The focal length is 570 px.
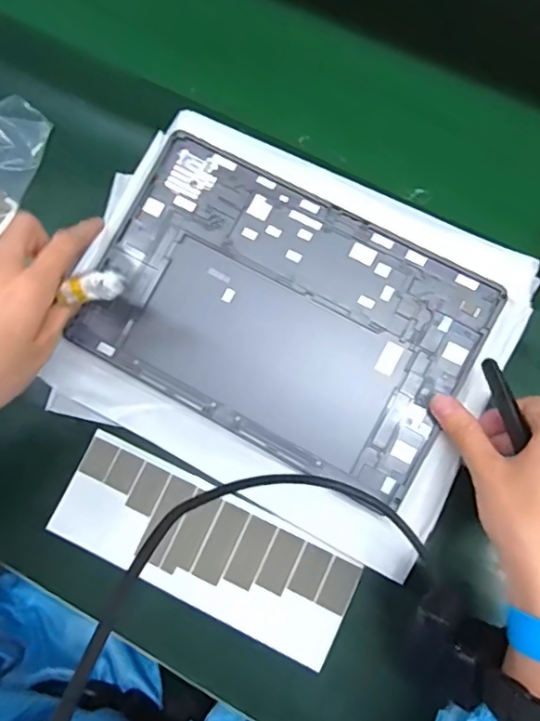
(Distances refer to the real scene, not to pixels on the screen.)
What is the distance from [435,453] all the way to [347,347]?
0.295 ft

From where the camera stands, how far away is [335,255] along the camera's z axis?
0.392 meters

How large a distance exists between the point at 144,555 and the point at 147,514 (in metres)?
0.211

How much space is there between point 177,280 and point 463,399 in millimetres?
210

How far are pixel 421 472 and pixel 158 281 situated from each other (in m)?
0.219

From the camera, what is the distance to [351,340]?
0.386 m

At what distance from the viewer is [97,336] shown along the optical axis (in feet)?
1.308

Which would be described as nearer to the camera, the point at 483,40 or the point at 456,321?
the point at 456,321

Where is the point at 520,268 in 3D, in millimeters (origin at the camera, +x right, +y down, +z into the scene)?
(172, -63, 393)

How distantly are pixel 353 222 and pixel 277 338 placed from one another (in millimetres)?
94

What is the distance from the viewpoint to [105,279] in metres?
0.336

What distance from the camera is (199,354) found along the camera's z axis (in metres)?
0.395

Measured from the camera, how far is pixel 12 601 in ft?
1.865

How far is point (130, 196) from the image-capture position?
0.405 metres

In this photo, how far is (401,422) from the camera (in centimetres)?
37.6

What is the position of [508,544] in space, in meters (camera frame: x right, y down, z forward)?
(0.124, 0.095, 0.297)

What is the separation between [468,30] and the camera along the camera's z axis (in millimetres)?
691

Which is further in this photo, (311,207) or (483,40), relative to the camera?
(483,40)

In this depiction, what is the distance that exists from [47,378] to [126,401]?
5.5 centimetres

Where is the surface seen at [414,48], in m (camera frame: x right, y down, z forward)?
(0.181, -0.390, 0.718)

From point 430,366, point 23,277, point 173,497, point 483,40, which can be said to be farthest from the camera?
point 483,40

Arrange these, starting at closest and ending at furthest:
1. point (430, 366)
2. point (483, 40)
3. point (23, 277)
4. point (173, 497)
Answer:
point (23, 277)
point (430, 366)
point (173, 497)
point (483, 40)
